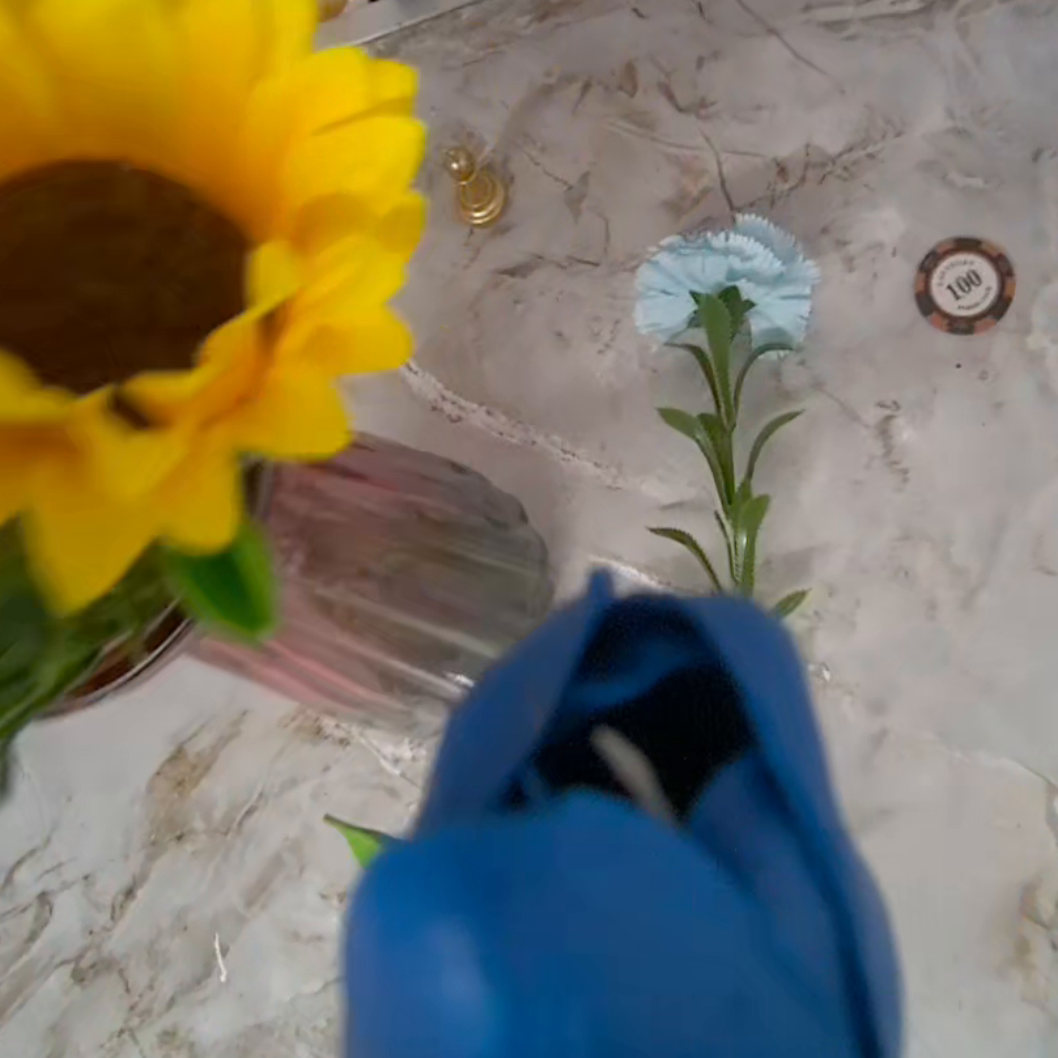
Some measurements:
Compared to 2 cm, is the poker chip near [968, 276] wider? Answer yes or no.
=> Yes.
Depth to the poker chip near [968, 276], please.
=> 0.368 m.
